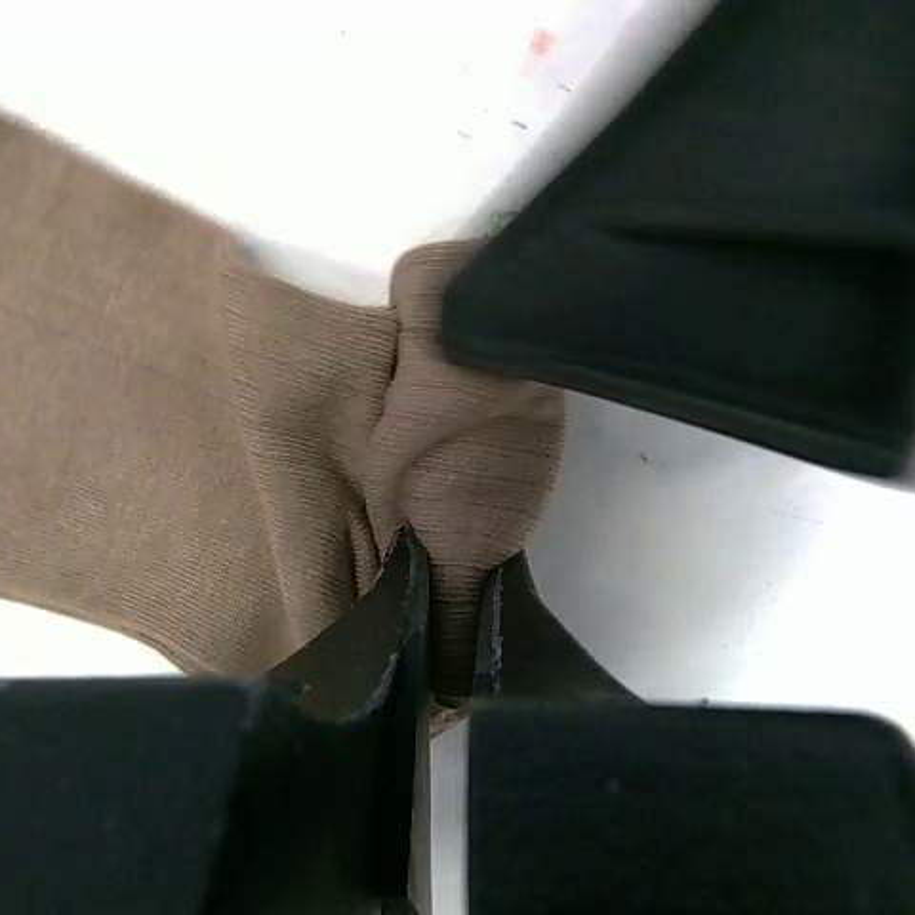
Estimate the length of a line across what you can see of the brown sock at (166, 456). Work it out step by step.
Actual span ≈ 7.9 cm
Opposite edges: (113, 628), (234, 240)
Span in pixels = √((234 − 113)² + (628 − 240)²) = 406 px
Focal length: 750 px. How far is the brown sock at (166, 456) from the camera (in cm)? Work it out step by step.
Distance = focal length × actual span ÷ span in pixels = 750 × 7.9 ÷ 406 = 14.6 cm
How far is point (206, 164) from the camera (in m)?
0.14
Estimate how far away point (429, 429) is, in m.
0.13
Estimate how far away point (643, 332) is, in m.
0.10
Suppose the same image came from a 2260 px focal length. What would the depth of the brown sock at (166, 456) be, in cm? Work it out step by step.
Distance = focal length × actual span ÷ span in pixels = 2260 × 7.9 ÷ 406 = 44.0 cm
